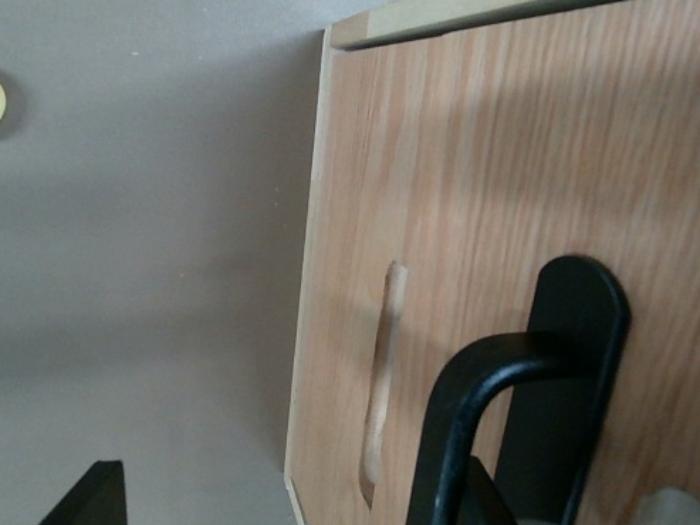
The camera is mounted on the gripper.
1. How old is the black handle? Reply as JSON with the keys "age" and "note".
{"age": null, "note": "The handle's age can't be told from the photo."}
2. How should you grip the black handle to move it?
Close your fingers around its bar.
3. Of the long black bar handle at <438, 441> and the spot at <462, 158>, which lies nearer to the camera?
long black bar handle
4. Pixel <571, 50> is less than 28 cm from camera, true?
yes
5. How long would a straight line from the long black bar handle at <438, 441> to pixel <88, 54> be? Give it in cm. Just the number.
29.5
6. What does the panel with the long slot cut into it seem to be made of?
Wood, or wood-veneered board.
